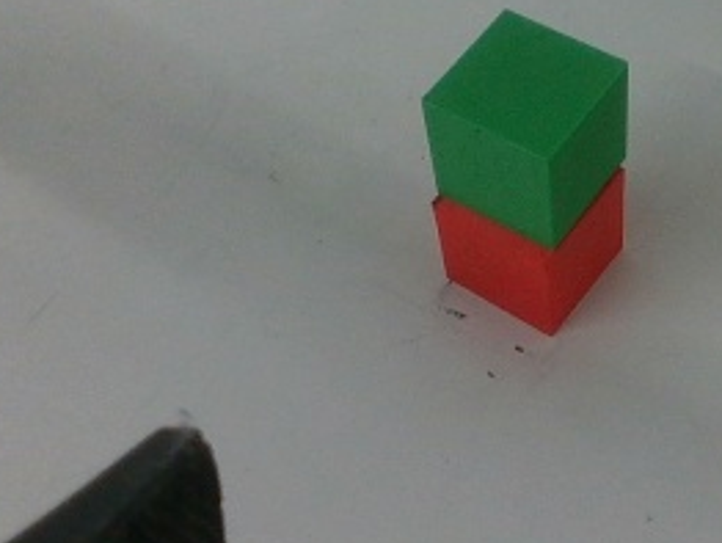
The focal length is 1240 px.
grip width for the green cube = 6.8 centimetres
depth to the green cube = 40.2 centimetres
